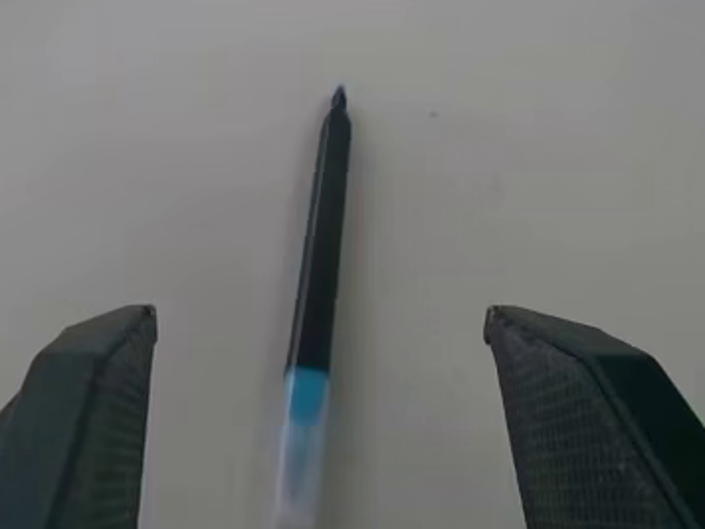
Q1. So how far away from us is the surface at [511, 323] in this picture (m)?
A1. 0.102

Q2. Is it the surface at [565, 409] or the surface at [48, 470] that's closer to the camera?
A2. surface at [48, 470]

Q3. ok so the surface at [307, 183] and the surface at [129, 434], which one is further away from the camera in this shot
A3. surface at [307, 183]

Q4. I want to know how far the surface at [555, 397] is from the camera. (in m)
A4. 0.086

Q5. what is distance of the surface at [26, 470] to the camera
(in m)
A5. 0.062

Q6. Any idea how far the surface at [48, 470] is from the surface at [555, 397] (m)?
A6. 0.053

